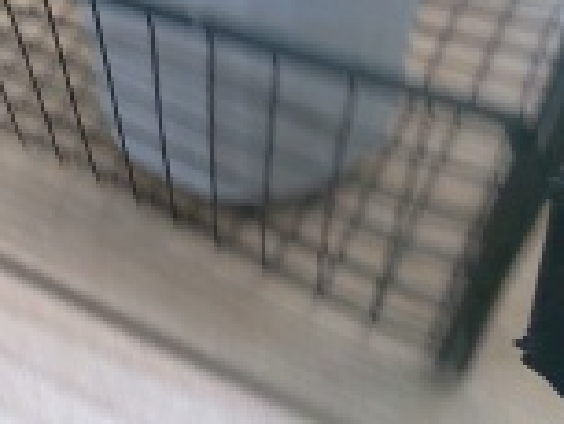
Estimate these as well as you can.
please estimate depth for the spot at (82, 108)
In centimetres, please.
about 23.5 cm
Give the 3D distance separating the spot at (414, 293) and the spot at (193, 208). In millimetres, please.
about 59 mm
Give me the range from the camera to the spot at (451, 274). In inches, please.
about 8.1 in
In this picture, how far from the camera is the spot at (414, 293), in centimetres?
about 20.1 cm
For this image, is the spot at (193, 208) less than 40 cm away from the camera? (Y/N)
Y
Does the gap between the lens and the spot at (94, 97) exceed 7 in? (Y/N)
Y
